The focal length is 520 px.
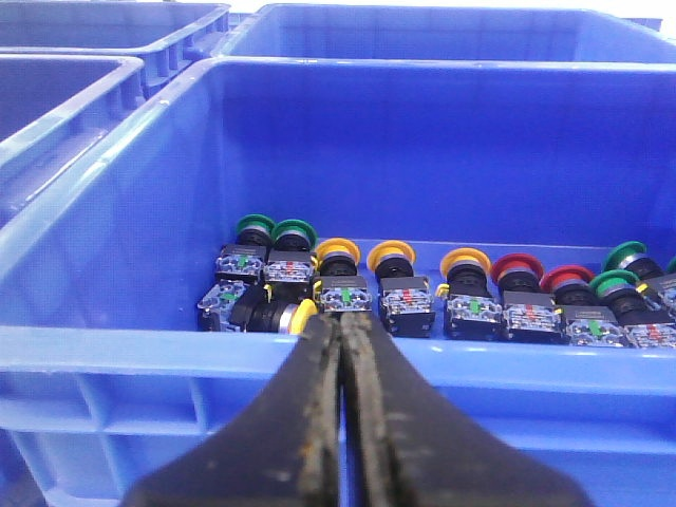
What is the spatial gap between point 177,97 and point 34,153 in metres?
0.091

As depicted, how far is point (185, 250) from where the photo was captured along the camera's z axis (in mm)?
335

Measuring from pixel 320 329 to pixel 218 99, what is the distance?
1.040 feet

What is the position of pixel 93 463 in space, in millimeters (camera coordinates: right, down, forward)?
(-79, 75, 168)

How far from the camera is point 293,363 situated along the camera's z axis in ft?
0.332

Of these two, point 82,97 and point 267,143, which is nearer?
point 82,97

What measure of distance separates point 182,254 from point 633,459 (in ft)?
0.849

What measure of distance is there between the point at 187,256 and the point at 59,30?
0.520 m

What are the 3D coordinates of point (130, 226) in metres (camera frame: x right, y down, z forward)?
(-0.102, -0.002, 0.254)

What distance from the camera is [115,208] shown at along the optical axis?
0.239 metres

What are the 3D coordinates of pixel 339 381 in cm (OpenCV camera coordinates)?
(0.0, 3.4, 11.6)

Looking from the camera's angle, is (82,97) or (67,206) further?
(82,97)

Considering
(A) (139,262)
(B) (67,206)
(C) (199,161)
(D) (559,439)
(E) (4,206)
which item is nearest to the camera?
(D) (559,439)

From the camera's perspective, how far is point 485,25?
67.2 centimetres

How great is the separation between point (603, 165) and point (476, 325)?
0.188 meters

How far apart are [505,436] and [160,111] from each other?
245 mm

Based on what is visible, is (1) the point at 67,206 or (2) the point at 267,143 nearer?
(1) the point at 67,206

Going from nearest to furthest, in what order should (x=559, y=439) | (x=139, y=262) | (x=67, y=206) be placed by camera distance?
1. (x=559, y=439)
2. (x=67, y=206)
3. (x=139, y=262)

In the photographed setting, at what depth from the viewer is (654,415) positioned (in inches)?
5.65

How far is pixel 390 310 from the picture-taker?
35.6 cm

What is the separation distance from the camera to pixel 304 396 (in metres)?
0.086

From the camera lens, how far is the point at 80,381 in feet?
0.440

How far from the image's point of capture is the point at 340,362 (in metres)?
0.116
